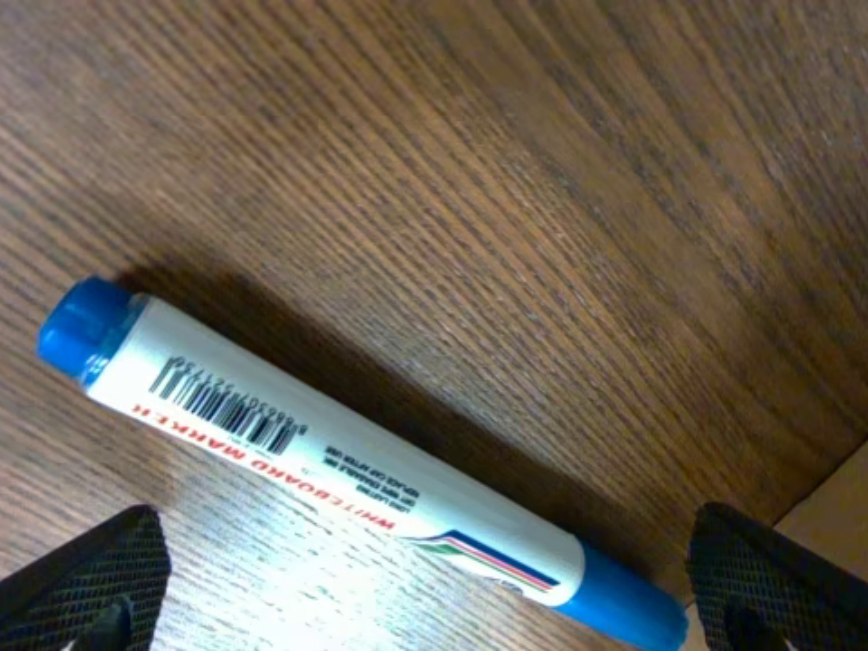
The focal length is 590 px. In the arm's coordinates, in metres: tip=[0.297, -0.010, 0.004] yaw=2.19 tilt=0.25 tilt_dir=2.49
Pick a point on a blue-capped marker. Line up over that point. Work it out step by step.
Blue-capped marker: pixel (154, 364)
Where the gripper would land: (425, 524)
Offset right in the image ≈ -0.037 m
Offset up in the image ≈ 0.033 m
Image right, in the arm's axes = (cos(yaw), sin(yaw)) = (cos(2.19), sin(2.19)) = (-0.580, 0.814)
Image up, in the arm's axes = (-sin(yaw), cos(yaw)) = (-0.814, -0.580)
Move = offset right × image right + offset up × image up = -0.037 × (-0.580, 0.814) + 0.033 × (-0.814, -0.580) = (-0.005, -0.049) m
Target = tip + move = (0.297, -0.010) + (-0.005, -0.049) = (0.292, -0.059) m
Length of the move = √((-0.005)² + (-0.049)²) = 0.049 m
Lined up before moving (within 0.02 m)? 0.049 ≥ 0.02, so no
